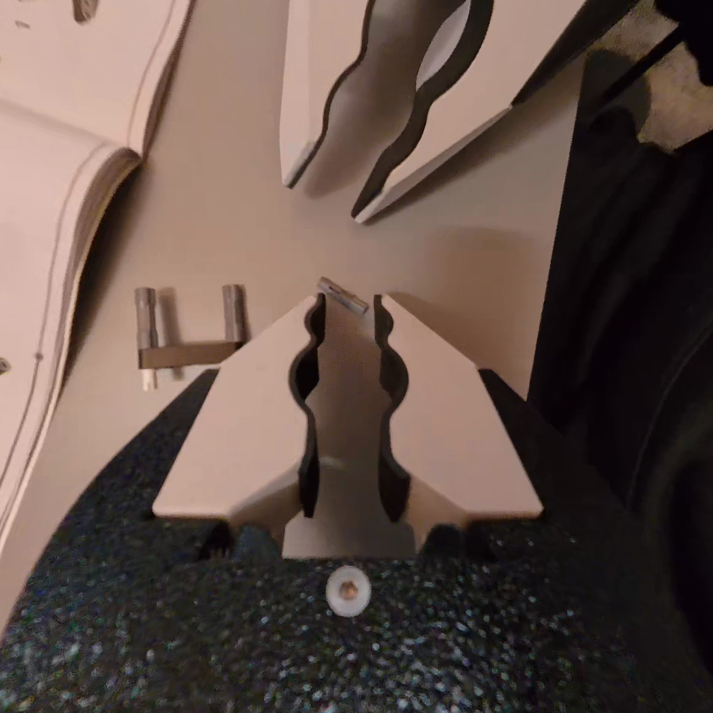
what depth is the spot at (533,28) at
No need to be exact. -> 10 cm.
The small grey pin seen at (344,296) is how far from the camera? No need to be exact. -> It's about 16 cm away.
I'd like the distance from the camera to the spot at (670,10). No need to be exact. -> The spot at (670,10) sits about 20 cm away.
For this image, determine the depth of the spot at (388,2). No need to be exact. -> It's 15 cm away.
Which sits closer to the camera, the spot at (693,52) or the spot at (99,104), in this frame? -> The spot at (99,104), I think.
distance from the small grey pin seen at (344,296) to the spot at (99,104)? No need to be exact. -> Somewhere around 12 cm.
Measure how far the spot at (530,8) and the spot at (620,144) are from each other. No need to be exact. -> Around 21 cm, point to point.
